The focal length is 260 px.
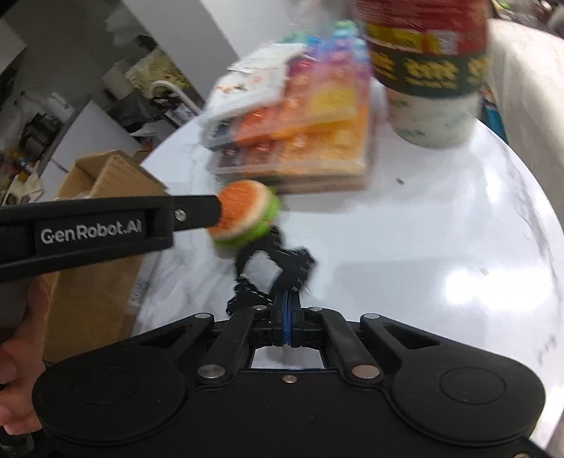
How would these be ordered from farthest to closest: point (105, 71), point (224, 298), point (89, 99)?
point (105, 71), point (89, 99), point (224, 298)

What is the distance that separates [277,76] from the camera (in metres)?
0.188

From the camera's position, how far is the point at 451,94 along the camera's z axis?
0.131 meters

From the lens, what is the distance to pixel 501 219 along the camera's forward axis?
0.139 metres

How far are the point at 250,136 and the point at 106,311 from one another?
0.637ft

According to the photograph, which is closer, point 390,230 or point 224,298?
point 390,230

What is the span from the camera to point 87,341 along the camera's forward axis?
16.4cm

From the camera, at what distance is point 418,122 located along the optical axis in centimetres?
16.8

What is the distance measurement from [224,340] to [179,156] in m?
0.310

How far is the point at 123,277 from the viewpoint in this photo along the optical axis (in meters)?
0.199

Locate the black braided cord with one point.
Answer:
(282, 262)

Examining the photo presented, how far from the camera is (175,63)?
0.748m

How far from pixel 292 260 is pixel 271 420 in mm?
124

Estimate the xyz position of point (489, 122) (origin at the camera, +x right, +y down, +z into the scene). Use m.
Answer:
(0.742, -0.410, 0.696)

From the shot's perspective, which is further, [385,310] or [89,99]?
[89,99]

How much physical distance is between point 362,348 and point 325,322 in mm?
24

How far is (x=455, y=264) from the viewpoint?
143 mm

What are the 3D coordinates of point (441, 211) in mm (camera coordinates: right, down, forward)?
(106, -15, 161)
